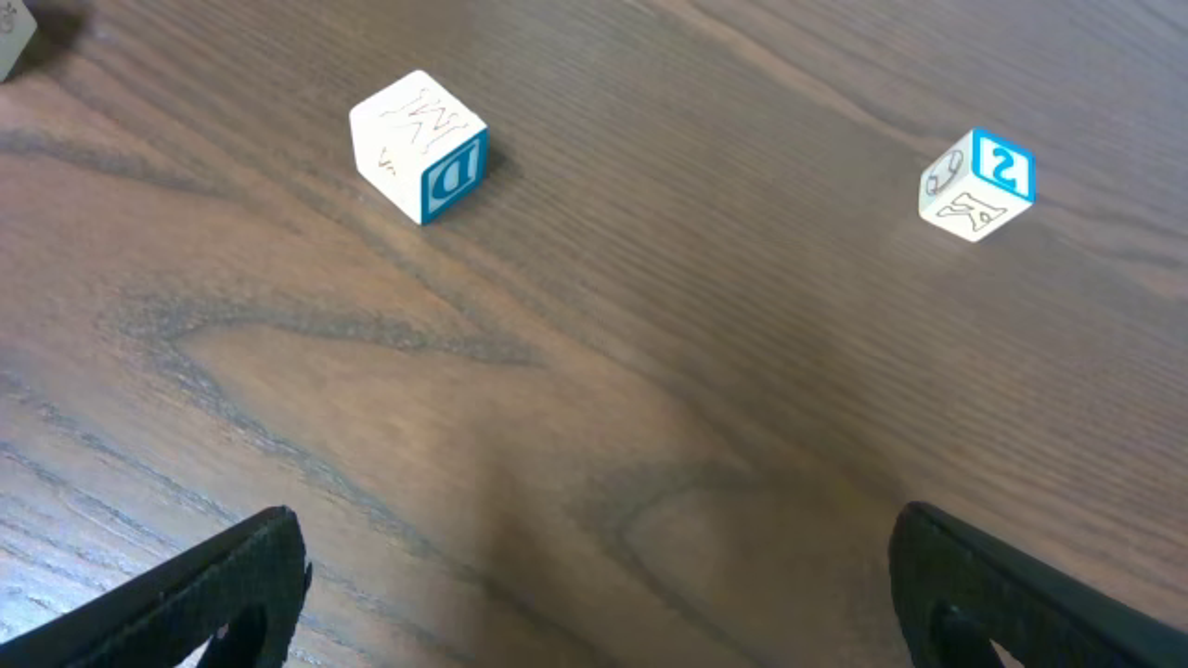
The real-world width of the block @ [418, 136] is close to four centimetres.
